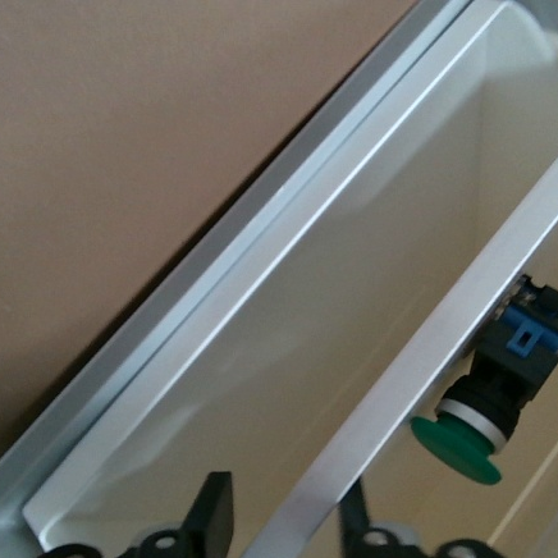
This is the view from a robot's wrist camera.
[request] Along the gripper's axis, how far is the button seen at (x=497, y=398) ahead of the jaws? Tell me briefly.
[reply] About 12 millimeters along the axis.
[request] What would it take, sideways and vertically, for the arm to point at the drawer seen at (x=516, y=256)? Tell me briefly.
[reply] Move 74 millimeters right and 80 millimeters up.
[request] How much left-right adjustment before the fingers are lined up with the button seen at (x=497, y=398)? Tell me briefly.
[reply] Maybe 74 millimeters right.
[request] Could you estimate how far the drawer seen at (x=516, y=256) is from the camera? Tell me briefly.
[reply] It's roughly 156 millimeters from the lens.
